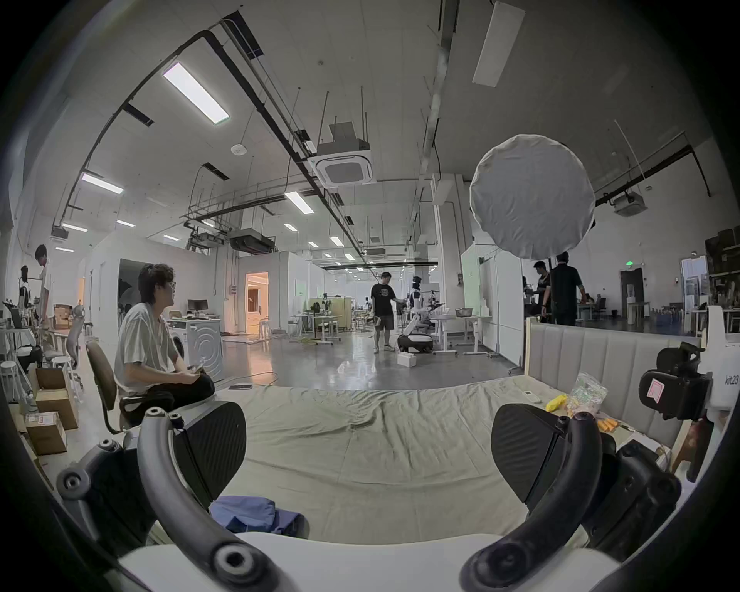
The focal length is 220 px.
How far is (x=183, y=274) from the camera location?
5582mm

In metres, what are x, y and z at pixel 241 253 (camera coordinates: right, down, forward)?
(-5.030, -1.724, 7.533)

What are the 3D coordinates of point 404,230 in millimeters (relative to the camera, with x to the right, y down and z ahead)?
(1363, -2694, 8572)

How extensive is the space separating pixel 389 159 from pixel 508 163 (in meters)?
5.711

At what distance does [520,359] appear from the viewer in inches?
99.68

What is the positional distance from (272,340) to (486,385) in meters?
6.309

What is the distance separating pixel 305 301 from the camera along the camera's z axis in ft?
25.834

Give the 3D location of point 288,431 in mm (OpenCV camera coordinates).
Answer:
(-336, 553, 753)

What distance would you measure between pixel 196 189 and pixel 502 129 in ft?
31.055

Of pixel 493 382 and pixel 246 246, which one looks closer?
pixel 493 382

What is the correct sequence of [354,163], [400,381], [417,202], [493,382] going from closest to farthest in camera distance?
[493,382]
[400,381]
[354,163]
[417,202]

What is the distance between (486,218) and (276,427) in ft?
5.520

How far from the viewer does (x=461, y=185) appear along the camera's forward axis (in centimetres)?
619.1

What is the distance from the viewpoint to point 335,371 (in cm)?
331.7

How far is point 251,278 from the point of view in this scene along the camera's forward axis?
7453 mm

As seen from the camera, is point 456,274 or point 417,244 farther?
point 417,244

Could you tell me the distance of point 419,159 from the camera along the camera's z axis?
554.6 cm

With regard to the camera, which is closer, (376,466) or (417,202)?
(376,466)

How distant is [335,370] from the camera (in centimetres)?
340.9

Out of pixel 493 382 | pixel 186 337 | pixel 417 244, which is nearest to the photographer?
pixel 493 382

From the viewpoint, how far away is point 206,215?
5067mm

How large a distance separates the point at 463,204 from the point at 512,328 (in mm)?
4867

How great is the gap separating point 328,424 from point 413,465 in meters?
0.432
